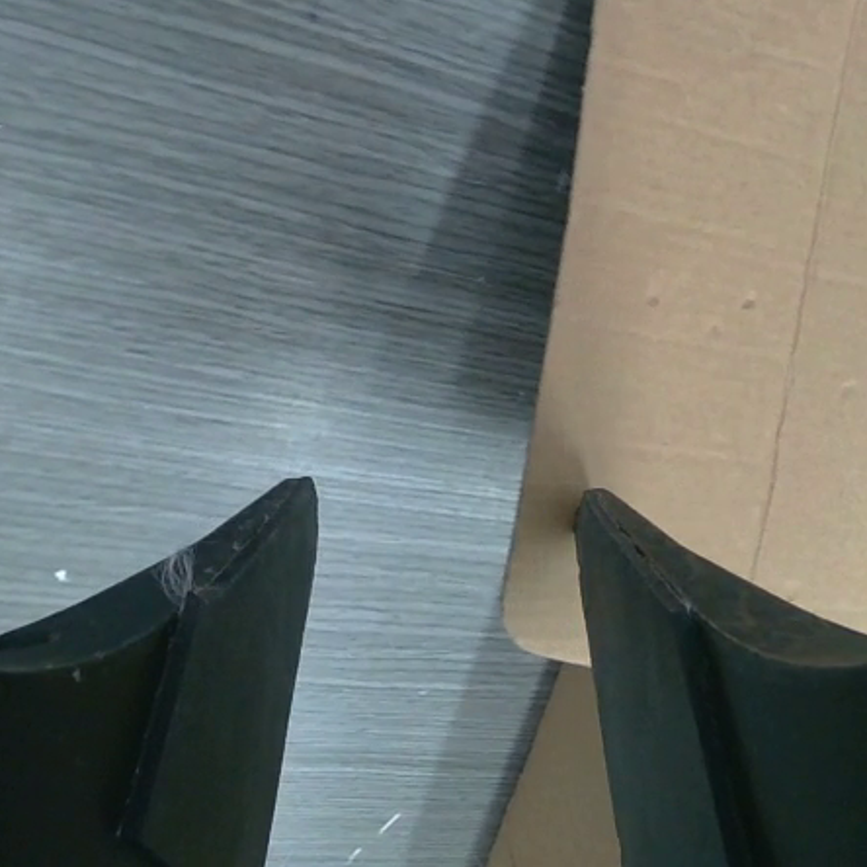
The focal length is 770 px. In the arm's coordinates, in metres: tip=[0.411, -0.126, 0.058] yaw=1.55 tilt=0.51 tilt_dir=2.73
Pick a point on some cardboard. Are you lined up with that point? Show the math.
Cardboard: pixel (811, 356)
Going straight down, the gripper lands at: (402, 401)
Error right in the picture: about 0.085 m
Error up in the picture: about 0.020 m
Picture right, in the arm's axes = (cos(yaw), sin(yaw)) = (cos(1.55), sin(1.55)) = (0.021, 1.000)
Picture up, in the arm's axes = (-sin(yaw), cos(yaw)) = (-1.000, 0.021)
Move = error right * picture right + error up * picture up = 0.085 * (0.021, 1.000) + 0.020 * (-1.000, 0.021) = (-0.018, 0.085) m
Target = tip + move = (0.411, -0.126) + (-0.018, 0.085) = (0.393, -0.041) m
Distance to move = sqrt((-0.018)^2 + 0.085^2) = 0.087 m
Lined up (within 0.02 m)? 0.087 >= 0.02, so no
